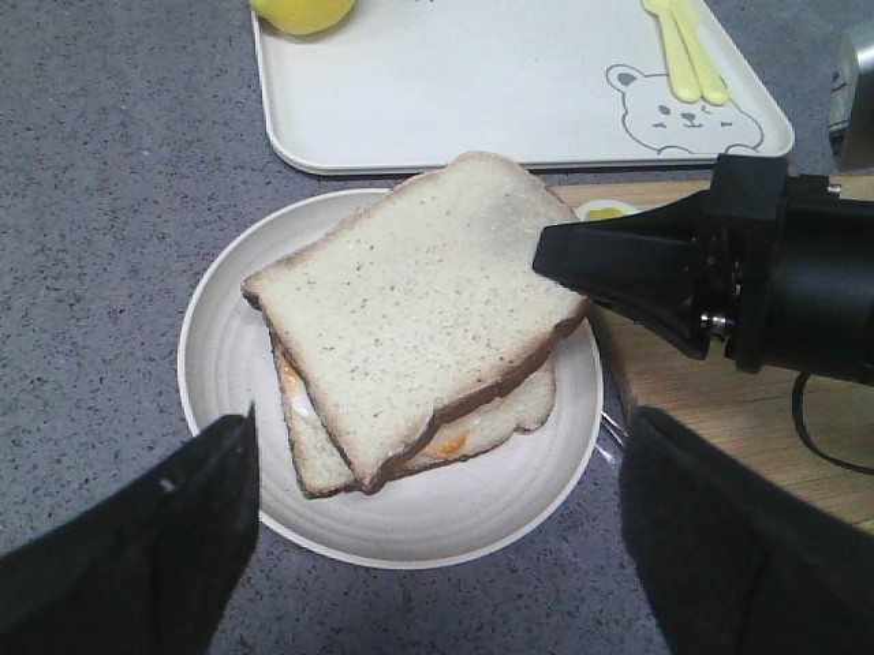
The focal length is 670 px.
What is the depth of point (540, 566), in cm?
29.7
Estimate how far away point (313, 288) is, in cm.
30.0
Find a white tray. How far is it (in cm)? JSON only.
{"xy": [551, 82], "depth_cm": 49.0}
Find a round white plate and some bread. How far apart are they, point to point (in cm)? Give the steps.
Round white plate: pixel (451, 515), depth ≈ 29.4 cm
Bread: pixel (414, 314), depth ≈ 29.0 cm
Difference in the image plane ≈ 8.9 cm
Depth difference = 29.4 - 29.0 = 0.4 cm
Distance = sqrt(difference in the image plane^2 + depth difference^2) = sqrt(8.9^2 + 0.4^2) = 8.9 cm
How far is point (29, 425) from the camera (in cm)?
28.8
